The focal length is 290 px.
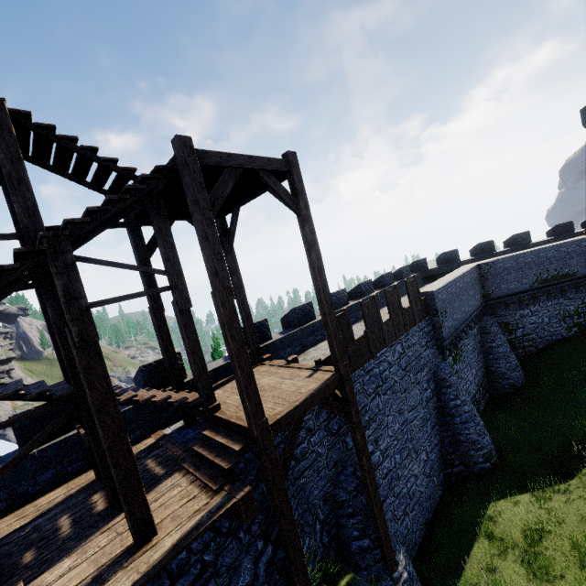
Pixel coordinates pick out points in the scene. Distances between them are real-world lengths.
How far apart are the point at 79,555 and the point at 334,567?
621 centimetres

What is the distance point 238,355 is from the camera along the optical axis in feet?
19.1

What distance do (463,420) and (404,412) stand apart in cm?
421

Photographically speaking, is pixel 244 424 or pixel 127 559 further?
pixel 244 424

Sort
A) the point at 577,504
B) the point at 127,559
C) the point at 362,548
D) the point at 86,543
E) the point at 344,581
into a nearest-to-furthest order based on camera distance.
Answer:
the point at 127,559 < the point at 86,543 < the point at 344,581 < the point at 362,548 < the point at 577,504

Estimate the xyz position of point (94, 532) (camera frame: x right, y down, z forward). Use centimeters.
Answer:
(-361, 436, 534)

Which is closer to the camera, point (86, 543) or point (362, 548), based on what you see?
point (86, 543)

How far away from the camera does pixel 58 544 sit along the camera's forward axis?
5273mm

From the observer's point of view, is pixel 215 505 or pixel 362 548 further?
pixel 362 548

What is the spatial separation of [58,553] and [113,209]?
19.7 feet

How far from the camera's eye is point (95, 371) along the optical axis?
4590 millimetres

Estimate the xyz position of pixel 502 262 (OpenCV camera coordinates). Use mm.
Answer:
(14359, -2105, 20109)

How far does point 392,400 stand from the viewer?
11.8m

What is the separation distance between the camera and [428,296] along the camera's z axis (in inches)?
587

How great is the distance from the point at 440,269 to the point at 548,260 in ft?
22.1

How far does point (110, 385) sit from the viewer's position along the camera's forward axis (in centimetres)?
470

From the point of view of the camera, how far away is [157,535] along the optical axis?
4.90 meters

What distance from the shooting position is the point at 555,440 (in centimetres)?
1406

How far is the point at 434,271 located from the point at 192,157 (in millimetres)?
22985

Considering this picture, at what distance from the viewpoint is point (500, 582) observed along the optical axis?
8.95 meters

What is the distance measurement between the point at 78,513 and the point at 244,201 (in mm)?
8576

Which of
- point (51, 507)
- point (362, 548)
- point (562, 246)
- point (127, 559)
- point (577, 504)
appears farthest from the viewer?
point (562, 246)

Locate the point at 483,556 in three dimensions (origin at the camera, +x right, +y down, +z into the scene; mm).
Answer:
(6638, 9153, 10188)
